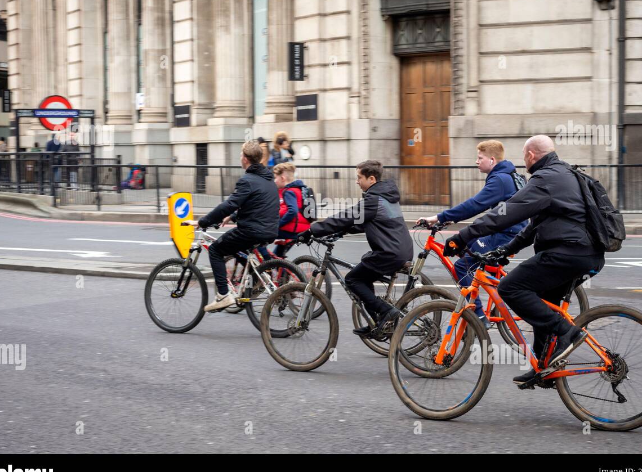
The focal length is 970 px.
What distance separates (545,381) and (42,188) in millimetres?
21461

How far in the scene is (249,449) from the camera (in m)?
5.53

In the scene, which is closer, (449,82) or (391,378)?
(391,378)

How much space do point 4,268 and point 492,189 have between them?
27.3 feet

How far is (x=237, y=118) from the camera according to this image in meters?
27.8

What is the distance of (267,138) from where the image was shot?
25.8 metres

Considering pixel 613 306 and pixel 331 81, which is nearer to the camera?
pixel 613 306

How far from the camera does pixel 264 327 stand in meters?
7.69

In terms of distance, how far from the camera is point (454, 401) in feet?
20.1

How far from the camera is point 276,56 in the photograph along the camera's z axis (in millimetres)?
26482

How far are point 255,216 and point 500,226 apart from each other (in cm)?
356

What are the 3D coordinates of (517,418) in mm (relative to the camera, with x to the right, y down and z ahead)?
(1249, 1161, 6134)

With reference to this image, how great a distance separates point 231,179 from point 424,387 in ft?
52.7

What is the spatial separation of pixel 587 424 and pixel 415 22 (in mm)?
18842

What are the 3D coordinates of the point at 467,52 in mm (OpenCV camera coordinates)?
(3351, -4193, 22015)

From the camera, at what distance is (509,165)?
8.13 m

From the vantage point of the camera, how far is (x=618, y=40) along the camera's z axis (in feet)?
67.2

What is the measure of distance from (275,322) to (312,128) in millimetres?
17162

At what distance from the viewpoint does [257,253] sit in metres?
9.17

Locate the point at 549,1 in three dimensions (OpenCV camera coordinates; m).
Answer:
(4.99, -5.12, 21.04)

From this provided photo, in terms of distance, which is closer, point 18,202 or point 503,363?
point 503,363
